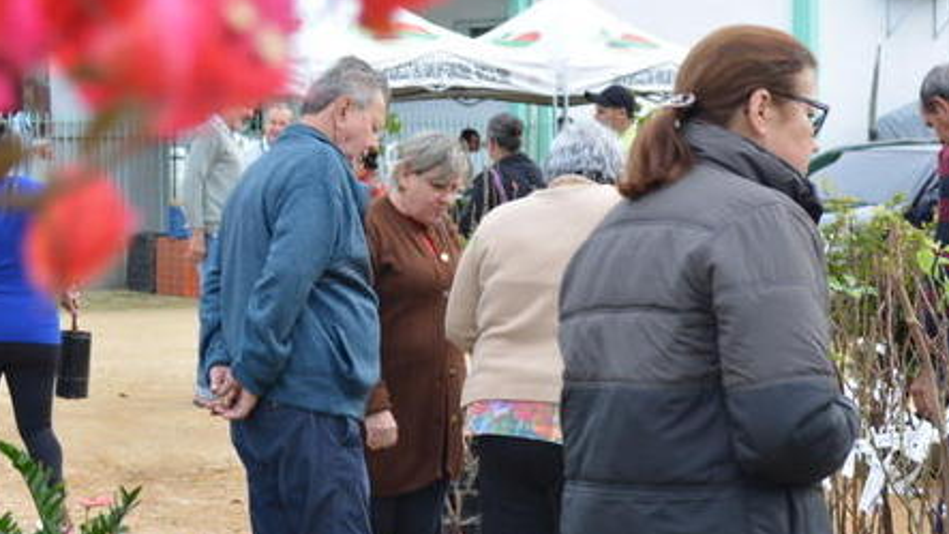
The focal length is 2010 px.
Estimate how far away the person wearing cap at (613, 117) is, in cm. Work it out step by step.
Edges: (625, 86), (625, 152)
Real size ≈ 33.1 cm
Size in the image = 152 - 86 = 66 px
Depth = focal length · real size / size in the image = 2010 · 33.1 / 66 = 1008.0 cm
